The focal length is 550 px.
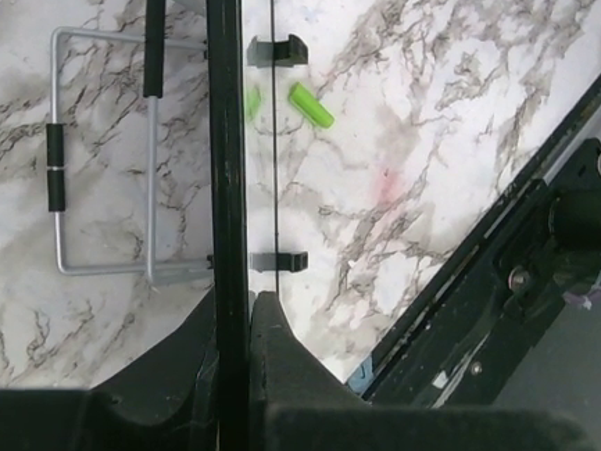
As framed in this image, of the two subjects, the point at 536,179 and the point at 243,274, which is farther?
the point at 536,179

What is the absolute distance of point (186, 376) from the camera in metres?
0.084

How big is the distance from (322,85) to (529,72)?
0.249 metres

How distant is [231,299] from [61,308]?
0.281 meters

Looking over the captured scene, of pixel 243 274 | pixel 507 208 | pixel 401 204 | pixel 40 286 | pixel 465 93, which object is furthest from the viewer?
pixel 507 208

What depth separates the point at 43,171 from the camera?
327 millimetres

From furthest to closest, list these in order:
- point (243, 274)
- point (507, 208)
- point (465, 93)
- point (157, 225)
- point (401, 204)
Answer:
point (507, 208)
point (465, 93)
point (401, 204)
point (157, 225)
point (243, 274)

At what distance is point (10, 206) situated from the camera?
317 mm

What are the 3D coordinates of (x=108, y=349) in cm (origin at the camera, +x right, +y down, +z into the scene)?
(-12.8, 8.2, 35.2)

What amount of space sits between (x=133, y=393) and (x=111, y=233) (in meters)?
0.294

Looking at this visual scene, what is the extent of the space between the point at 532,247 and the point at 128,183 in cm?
40.5

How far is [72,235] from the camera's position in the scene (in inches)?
13.28

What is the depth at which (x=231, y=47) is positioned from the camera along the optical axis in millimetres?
89

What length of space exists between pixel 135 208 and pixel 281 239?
0.378ft

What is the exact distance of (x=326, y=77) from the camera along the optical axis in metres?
0.433

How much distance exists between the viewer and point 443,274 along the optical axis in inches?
20.10

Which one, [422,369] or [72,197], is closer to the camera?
[72,197]

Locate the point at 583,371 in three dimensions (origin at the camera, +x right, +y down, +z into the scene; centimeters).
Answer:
(31.6, 16.3, 62.5)

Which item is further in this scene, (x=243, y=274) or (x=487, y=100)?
(x=487, y=100)

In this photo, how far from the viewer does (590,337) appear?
62.8cm

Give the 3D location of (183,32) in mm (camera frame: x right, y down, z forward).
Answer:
(-80, -132, 370)

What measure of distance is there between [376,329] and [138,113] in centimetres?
26.5

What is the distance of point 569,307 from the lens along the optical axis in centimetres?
60.5
